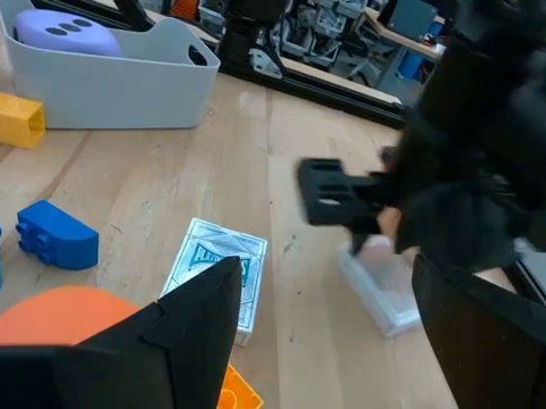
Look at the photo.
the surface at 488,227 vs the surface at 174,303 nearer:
The surface at 174,303
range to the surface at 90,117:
370 millimeters
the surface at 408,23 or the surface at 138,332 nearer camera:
The surface at 138,332
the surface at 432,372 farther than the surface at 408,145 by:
56 millimeters
